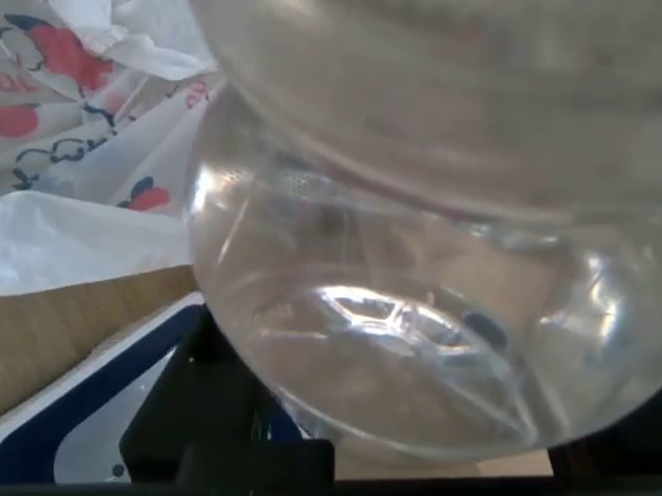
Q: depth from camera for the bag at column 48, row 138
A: 0.228 m.
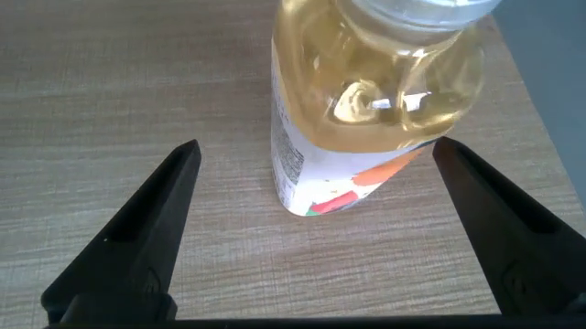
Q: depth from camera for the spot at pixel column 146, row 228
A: 0.076 m.
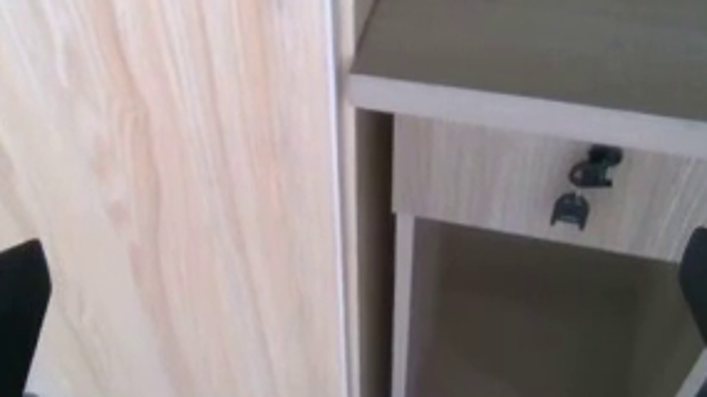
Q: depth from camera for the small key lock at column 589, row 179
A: 0.564 m.
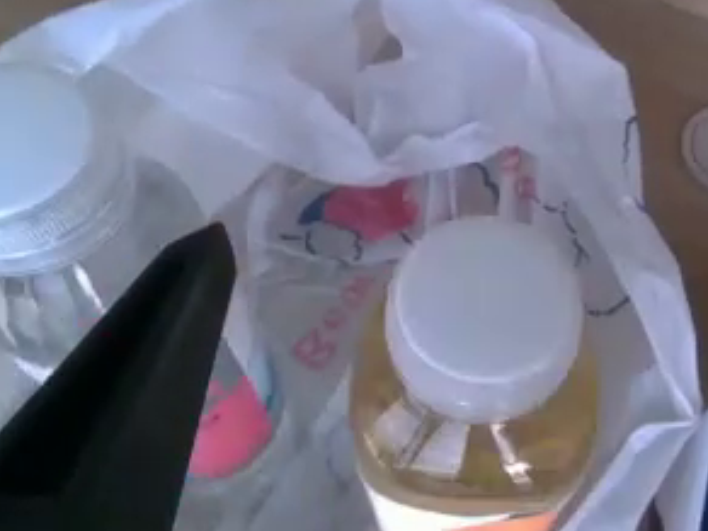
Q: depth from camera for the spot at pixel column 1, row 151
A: 0.146 m.
